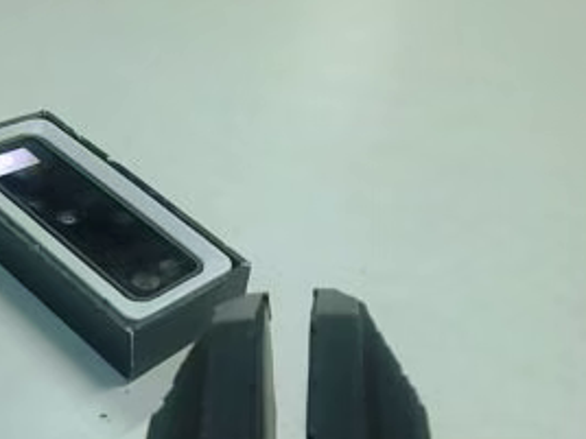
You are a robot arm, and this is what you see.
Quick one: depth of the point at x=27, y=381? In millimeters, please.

I'd estimate 178 mm.

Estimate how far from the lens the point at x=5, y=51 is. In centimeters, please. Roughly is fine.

Maybe 33 cm.

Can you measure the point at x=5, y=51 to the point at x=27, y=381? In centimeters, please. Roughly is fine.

My estimate is 20 cm.

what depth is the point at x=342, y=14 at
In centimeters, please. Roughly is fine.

45 cm.

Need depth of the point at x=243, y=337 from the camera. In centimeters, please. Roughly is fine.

It's about 10 cm away.

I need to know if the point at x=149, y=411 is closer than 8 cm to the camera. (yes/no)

No.

